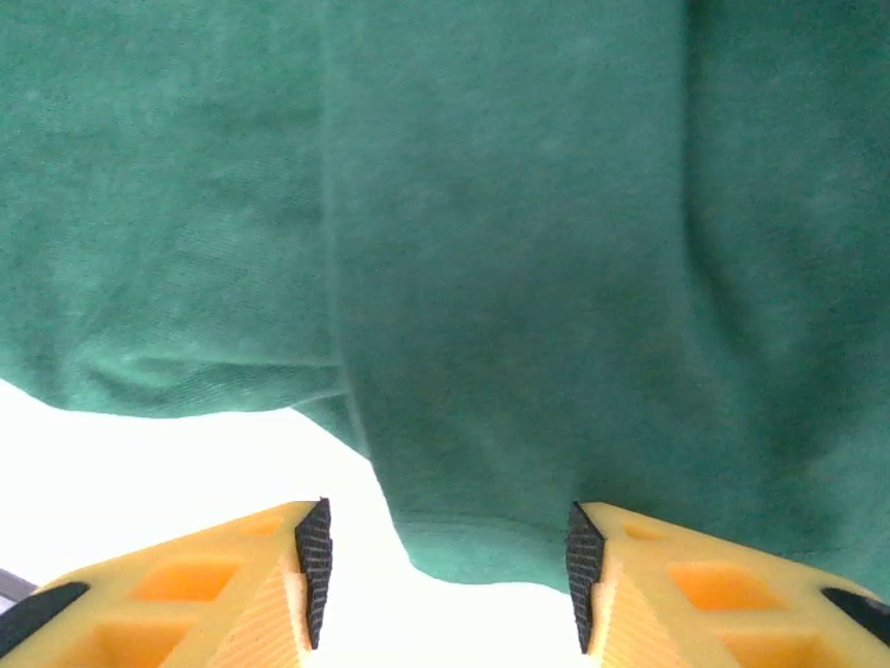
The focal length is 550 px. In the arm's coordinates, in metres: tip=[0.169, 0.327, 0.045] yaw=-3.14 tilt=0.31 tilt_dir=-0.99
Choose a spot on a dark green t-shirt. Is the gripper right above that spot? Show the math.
Dark green t-shirt: pixel (529, 279)
Going straight down, the gripper lands at: (456, 511)
Offset right in the picture ≈ 0.012 m
Offset up in the picture ≈ 0.043 m
Picture right, in the arm's axes = (cos(yaw), sin(yaw)) = (cos(-3.14), sin(-3.14)) = (-1.000, -0.002)
Picture up, in the arm's axes = (-sin(yaw), cos(yaw)) = (0.002, -1.000)
Move = offset right × picture right + offset up × picture up = 0.012 × (-1.000, -0.002) + 0.043 × (0.002, -1.000) = (-0.012, -0.043) m
New position = tip + move = (0.169, 0.327) + (-0.012, -0.043) = (0.157, 0.284) m
Distance to move = √((-0.012)² + (-0.043)²) = 0.045 m
Lined up (within 0.02 m)? 0.045 ≥ 0.02, so no
